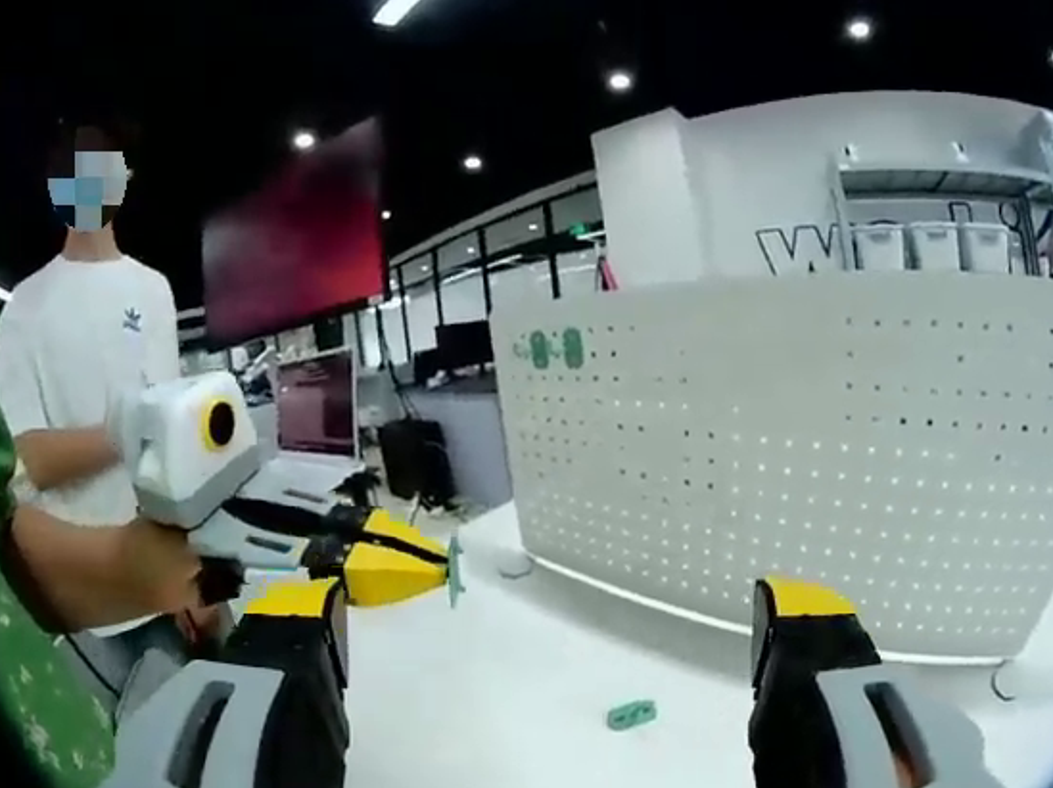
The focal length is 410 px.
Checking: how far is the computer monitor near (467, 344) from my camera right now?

304.8 cm

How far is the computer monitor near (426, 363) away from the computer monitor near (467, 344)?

34.3 cm

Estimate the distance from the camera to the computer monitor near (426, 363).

294.7 cm

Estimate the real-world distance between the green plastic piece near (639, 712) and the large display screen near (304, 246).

85.9 cm

